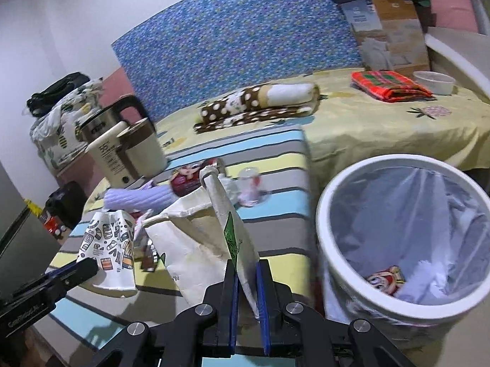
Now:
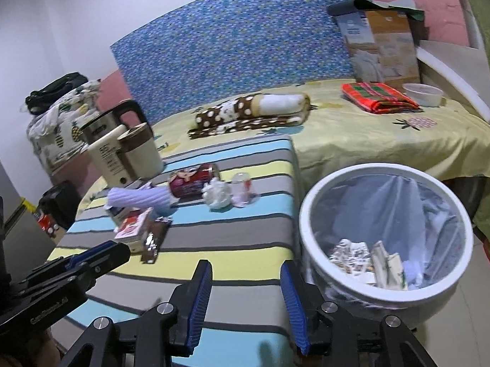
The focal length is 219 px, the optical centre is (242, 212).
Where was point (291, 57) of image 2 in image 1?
[297, 47]
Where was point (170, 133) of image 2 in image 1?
[176, 129]
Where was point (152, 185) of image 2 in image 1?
[153, 185]
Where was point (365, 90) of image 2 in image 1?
[376, 78]
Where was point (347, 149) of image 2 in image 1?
[362, 140]
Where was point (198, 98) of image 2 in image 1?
[204, 92]
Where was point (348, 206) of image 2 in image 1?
[368, 202]
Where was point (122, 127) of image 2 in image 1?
[122, 124]
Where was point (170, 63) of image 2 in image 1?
[173, 57]
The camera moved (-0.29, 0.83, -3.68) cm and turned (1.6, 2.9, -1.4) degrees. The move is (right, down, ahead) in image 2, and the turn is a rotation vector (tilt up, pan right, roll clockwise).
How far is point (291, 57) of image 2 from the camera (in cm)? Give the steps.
Match in image 1: (297, 47)
Lens distortion: too large to triangulate
Estimated depth: about 115.9 cm
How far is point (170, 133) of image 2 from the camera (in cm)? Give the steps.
Match in image 1: (176, 129)
Lens distortion: too large to triangulate
Estimated depth: about 113.0 cm
